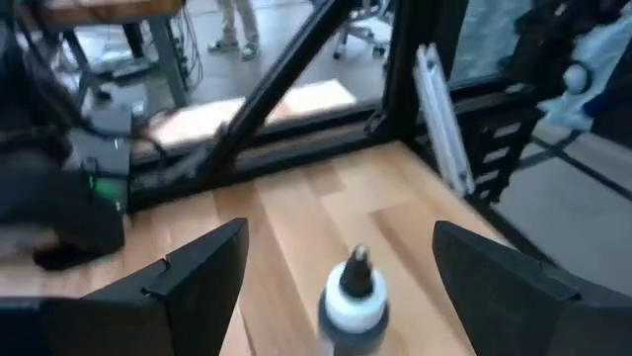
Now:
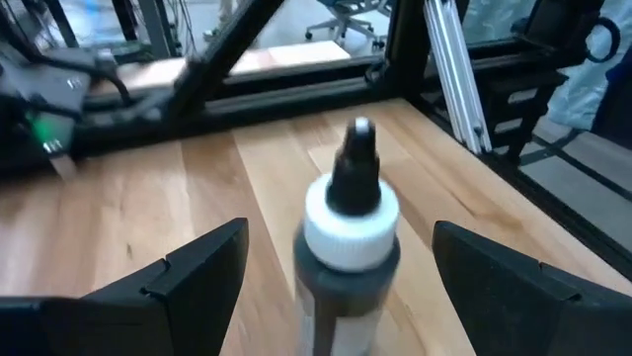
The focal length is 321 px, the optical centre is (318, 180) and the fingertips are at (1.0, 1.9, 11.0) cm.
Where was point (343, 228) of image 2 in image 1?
[349, 309]
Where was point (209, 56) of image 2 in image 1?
[236, 125]
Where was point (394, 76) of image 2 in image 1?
[391, 123]
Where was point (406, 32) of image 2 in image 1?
[399, 87]
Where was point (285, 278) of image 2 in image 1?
[305, 308]
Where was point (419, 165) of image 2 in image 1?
[412, 209]
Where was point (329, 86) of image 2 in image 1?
[335, 135]
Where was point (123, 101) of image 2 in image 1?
[163, 162]
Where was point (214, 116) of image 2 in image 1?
[240, 171]
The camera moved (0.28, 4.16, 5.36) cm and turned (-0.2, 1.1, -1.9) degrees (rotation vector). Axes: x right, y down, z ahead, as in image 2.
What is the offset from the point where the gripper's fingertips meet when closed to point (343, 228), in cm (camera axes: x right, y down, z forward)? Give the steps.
In image 1: (349, 309)
Lens distortion: small
Without the rotation = (349, 309) rotated by (0.2, -1.1, 1.9) degrees = (338, 308)
Parallax in y = 308 - 228 = 80 px
Pixels from centre = 308 - 180 = 128 px
Depth = (focal length * move down - pixels from centre * move ahead) / parallax = (321 * 4.16 - 128 * 5.36) / 80 = (1335.36 - 686.08) / 80 = 649.28 / 80 = 8.1 cm
Right of the camera = (x - centre x) * depth / focal length = (343 - 318) * 8.1 / 321 = 0.6 cm
Down from the camera = (y - centre y) * depth / focal length = (228 - 180) * 8.1 / 321 = 1.2 cm
From the fingertips = (right, down, depth) - fingertips = (0.6, 1.2, 8.1) - (1.0, 1.9, 11.0) = (-0.4, -0.7, -2.9) cm
Would closing now pinch that exact spot? maybe
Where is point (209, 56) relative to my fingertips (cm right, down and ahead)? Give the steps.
In image 1: (236, 125)
Lens distortion: small
Without the rotation = (236, 125) rotated by (0.2, -1.1, 1.9) degrees = (231, 121)
Parallax in y = 121 - 56 = 65 px
Pixels from centre = 121 - 180 = -59 px
Depth = (focal length * move down - pixels from centre * move ahead) / parallax = (321 * 4.16 - (-59) * 5.36) / 65 = (1335.36 - (-316.24)) / 65 = 1651.6 / 65 = 25.4 cm
Right of the camera = (x - centre x) * depth / focal length = (209 - 318) * 25.4 / 321 = -8.6 cm
Down from the camera = (y - centre y) * depth / focal length = (56 - 180) * 25.4 / 321 = -9.8 cm
From the fingertips = (right, down, depth) - fingertips = (-8.6, -9.8, 25.4) - (1.0, 1.9, 11.0) = (-9.6, -11.7, 14.4) cm
Would closing now pinch that exact spot? no
